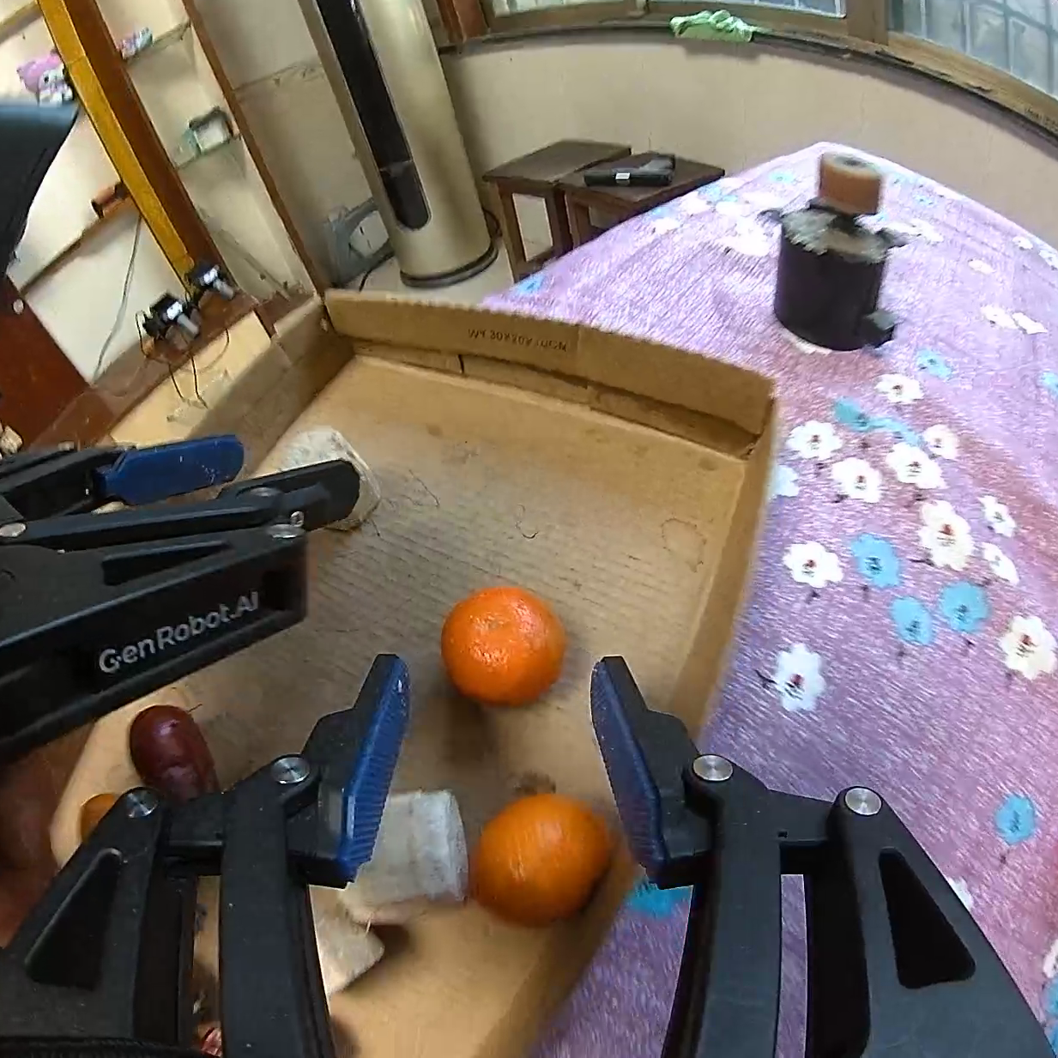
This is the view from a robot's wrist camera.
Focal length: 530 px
(1) If the wrinkled red date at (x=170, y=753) is dragged toward the orange at (x=504, y=641), which side of the wrinkled red date leads, right or left? Answer in JSON.
Solution: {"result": "right"}
(2) If a robot mixed up left and right and fetched what it thought was the left one of the wrinkled red date and the orange at (x=504, y=641) in this image, which would it bring, the orange at (x=504, y=641) or the wrinkled red date? Answer in JSON.
Solution: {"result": "the orange"}
